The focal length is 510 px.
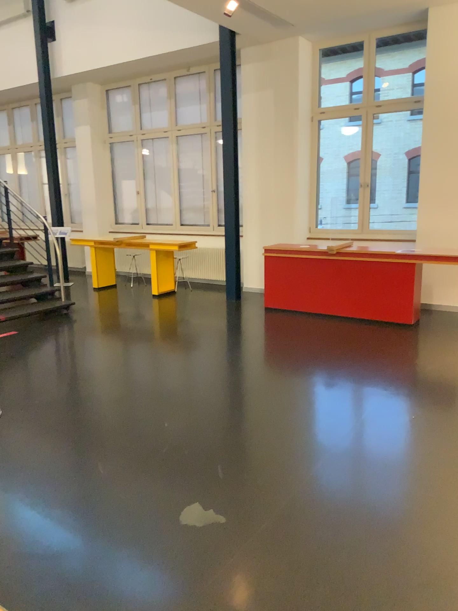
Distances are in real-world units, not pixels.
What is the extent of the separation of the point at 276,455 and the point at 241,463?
0.76 feet

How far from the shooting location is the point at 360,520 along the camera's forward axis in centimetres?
246

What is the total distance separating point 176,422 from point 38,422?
39.0 inches

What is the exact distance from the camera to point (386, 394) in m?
3.99

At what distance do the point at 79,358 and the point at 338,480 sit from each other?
9.99ft

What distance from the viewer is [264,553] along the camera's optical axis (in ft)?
7.38

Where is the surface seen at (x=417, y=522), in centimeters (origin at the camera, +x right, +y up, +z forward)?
(91, -108, 244)

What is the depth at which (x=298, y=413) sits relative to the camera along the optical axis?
12.1ft

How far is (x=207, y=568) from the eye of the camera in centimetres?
218

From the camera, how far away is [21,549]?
2.31 meters

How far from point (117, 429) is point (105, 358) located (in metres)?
1.60

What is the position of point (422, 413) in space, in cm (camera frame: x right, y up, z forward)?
(139, -82, 362)

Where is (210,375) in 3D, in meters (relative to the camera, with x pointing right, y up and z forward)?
(-0.16, -0.67, 4.50)

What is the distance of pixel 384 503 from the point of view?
259cm

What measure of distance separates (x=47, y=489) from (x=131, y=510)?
537 mm

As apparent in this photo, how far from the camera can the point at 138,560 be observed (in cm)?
223

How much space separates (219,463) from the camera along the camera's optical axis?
3.03 m
